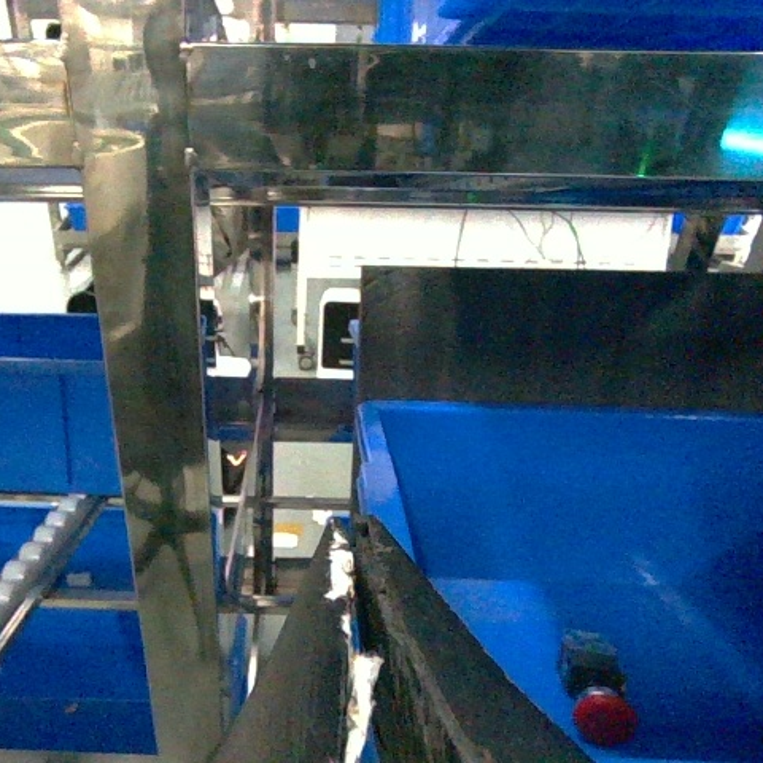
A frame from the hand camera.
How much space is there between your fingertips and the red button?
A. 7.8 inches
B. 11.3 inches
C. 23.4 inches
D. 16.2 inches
D

